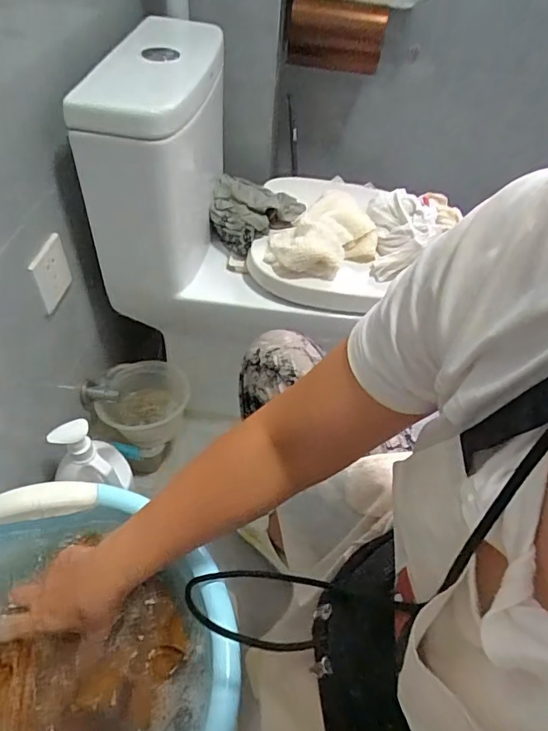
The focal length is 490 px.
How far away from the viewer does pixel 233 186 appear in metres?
0.908

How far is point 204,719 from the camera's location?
417mm

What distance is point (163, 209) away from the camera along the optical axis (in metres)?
0.942

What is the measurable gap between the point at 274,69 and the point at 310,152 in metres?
0.247

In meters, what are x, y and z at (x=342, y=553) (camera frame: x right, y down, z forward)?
(0.076, 0.208, 0.543)

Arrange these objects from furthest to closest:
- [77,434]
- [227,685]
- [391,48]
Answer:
1. [391,48]
2. [77,434]
3. [227,685]

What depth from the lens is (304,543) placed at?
0.625 meters

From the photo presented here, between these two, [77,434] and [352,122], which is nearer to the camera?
[77,434]

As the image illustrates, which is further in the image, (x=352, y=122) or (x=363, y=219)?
(x=352, y=122)

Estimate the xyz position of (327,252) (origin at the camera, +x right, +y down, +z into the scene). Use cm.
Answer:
(8.6, -18.1, 78.7)

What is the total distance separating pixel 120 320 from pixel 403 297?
0.722 meters

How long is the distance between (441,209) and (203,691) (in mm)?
840

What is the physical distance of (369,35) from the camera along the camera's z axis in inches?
42.32

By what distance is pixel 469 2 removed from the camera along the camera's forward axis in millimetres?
1093

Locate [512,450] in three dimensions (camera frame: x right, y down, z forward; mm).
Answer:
(120, 43, 246)

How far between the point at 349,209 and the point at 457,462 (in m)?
0.668

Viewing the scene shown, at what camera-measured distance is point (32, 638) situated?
1.552ft

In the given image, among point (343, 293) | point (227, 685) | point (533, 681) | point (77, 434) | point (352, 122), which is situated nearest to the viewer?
point (533, 681)

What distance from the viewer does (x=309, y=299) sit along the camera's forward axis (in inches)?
32.71

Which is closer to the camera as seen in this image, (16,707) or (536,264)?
(536,264)

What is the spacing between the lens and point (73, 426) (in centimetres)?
75.1

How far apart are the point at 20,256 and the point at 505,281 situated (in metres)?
0.617

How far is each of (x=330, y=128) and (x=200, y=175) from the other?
0.509m
